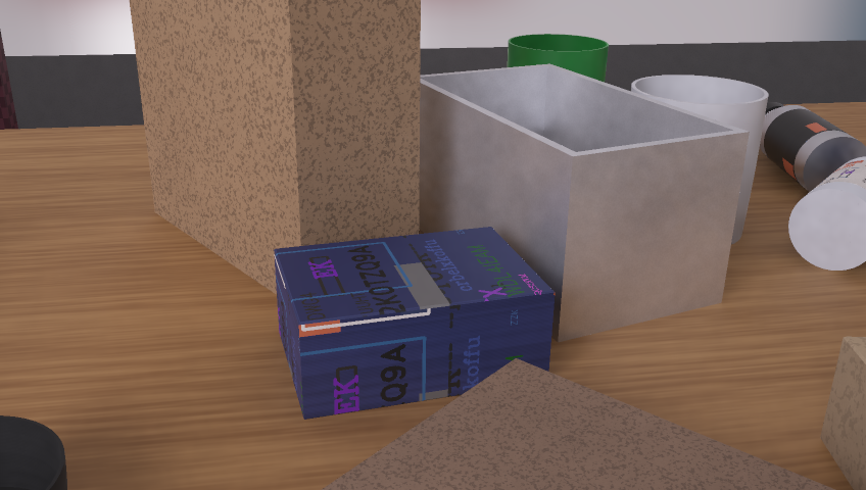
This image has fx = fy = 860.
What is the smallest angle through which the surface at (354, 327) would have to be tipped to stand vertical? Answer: 0°.
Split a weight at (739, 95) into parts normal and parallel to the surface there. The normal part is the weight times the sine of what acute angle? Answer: 0°.
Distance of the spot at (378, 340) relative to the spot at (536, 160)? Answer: 11.2cm.
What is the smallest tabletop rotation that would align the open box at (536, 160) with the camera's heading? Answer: 26°.
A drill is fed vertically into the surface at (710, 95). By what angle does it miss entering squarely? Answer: 90°.
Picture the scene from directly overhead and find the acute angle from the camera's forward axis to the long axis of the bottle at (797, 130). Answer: 0°.
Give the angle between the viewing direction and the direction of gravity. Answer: 67°.
